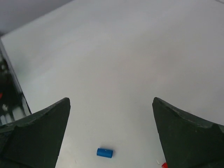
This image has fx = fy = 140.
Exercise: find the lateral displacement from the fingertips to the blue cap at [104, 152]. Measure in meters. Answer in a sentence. With respect to the gripper tips, the lateral displacement of the blue cap at [104, 152] is 0.016 m to the left.
